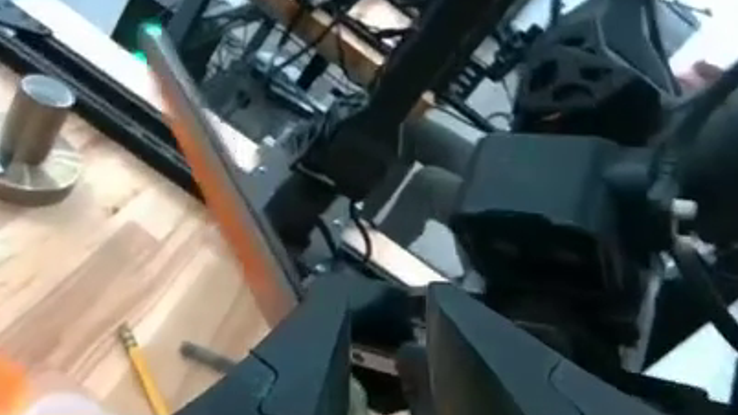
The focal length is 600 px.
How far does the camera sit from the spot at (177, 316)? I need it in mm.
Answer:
467 millimeters
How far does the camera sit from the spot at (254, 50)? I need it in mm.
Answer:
2508 millimeters
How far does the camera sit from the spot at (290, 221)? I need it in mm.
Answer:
605 millimeters
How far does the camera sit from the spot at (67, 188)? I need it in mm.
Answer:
477 millimeters
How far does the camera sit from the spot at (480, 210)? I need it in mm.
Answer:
178 millimeters
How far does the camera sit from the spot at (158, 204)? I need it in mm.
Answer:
559 millimeters
